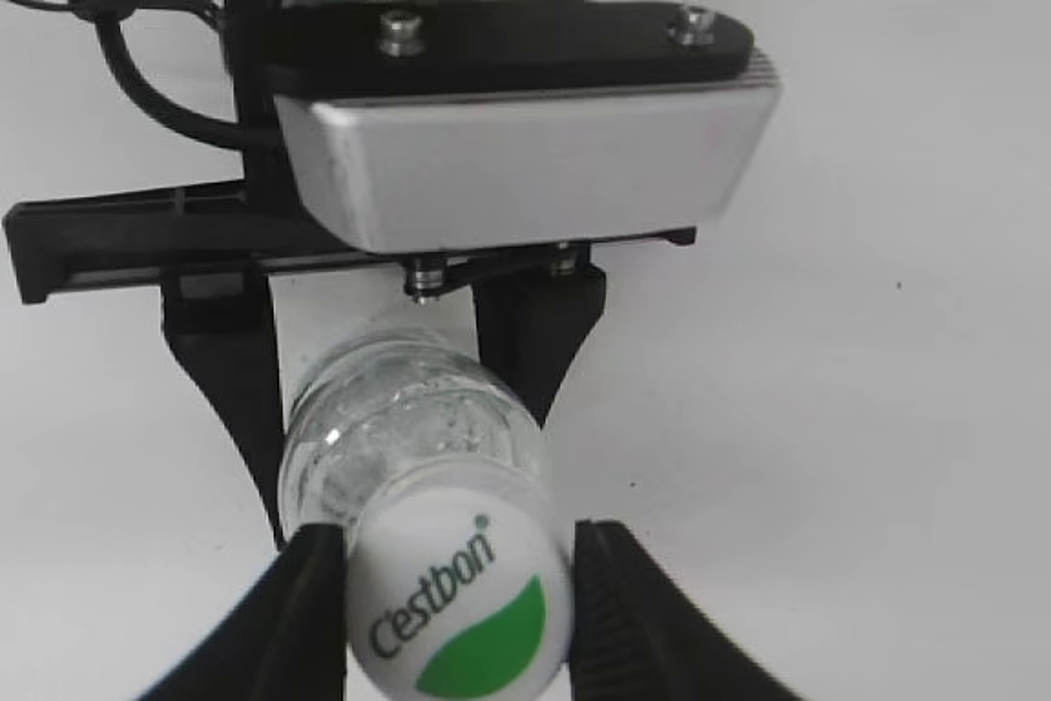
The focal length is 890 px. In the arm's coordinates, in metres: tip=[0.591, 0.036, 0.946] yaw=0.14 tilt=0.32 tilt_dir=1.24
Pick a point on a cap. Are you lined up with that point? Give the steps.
Cap: pixel (458, 621)
Where the gripper would land: (462, 592)
Error right in the picture ≈ -0.001 m
Error up in the picture ≈ -0.003 m
Picture right, in the arm's axes = (cos(yaw), sin(yaw)) = (cos(0.14), sin(0.14)) = (0.990, 0.140)
Picture up, in the arm's axes = (-sin(yaw), cos(yaw)) = (-0.140, 0.990)
Move = error right · picture right + error up · picture up = -0.001 · (0.990, 0.140) + (-0.003) · (-0.140, 0.990) = (-0.001, -0.003) m
Target = tip + move = (0.591, 0.036) + (-0.001, -0.003) = (0.590, 0.033) m
Length of the move = √((-0.001)² + (-0.003)²) = 0.003 m
Lined up (within 0.02 m)? 0.003 < 0.02, so yes
